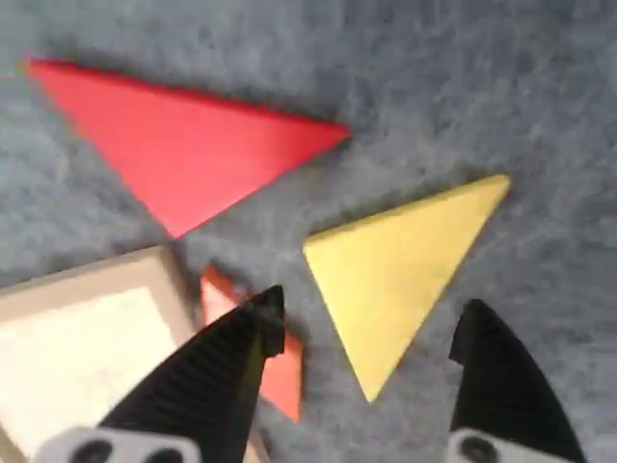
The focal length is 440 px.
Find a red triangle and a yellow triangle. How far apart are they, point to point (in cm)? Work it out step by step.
Red triangle: pixel (183, 145), depth ≈ 13.4 cm
Yellow triangle: pixel (400, 265), depth ≈ 14.7 cm
Gap across the image ≈ 7.9 cm
Depth gap = 14.7 − 13.4 = 1.3 cm
Distance = √(gap across the image² + depth gap²) = √(7.9² + 1.3²) = 8.0 cm
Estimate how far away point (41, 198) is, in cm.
15.7
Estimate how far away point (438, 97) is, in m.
0.13
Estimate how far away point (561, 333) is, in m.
0.17
